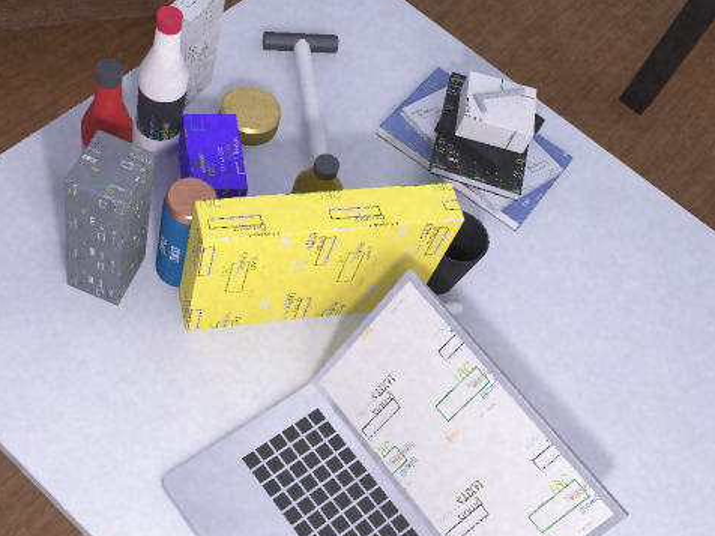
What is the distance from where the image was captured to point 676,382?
127.3 centimetres

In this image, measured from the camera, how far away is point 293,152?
1322 mm

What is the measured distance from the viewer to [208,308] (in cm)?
110.0

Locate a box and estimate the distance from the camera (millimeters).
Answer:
(107,215), 982 millimeters

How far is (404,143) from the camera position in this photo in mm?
1355

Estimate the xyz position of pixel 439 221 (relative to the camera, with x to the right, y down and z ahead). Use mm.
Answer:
(90, -51, 1061)

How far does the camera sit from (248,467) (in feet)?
3.45

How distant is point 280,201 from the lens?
3.351ft

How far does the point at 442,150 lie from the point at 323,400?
41.0cm

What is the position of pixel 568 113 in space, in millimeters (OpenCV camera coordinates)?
(620, -456, 2875)

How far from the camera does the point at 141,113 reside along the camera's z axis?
1.20m

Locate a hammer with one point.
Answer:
(305, 78)

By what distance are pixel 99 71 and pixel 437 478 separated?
57.6 cm

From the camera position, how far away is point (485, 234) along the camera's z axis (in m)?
1.20
